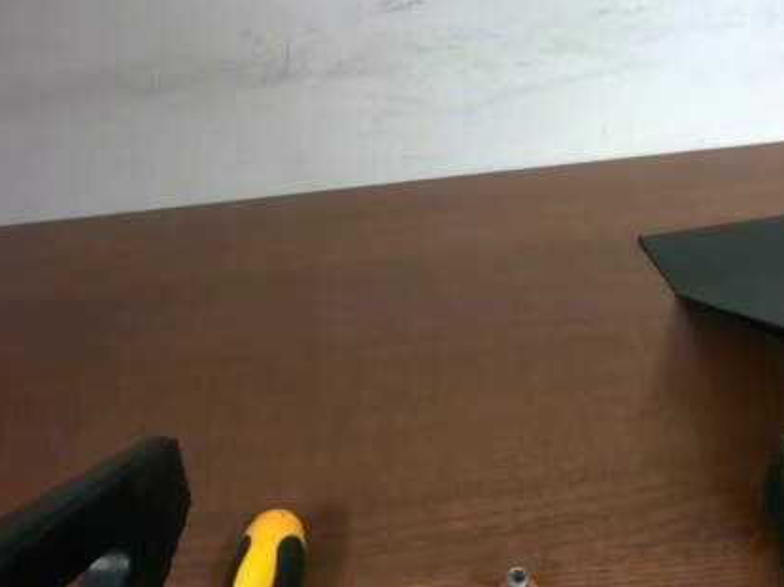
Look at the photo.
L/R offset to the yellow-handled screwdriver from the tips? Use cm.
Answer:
8.1 cm to the left or so.
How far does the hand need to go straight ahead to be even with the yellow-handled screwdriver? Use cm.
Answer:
8.9 cm or so.
